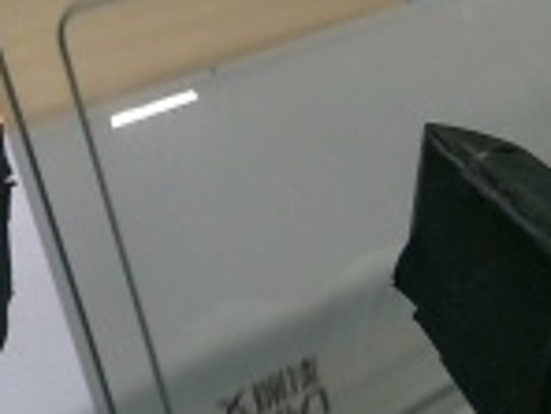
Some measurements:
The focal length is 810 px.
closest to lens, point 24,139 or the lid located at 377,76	Point 24,139
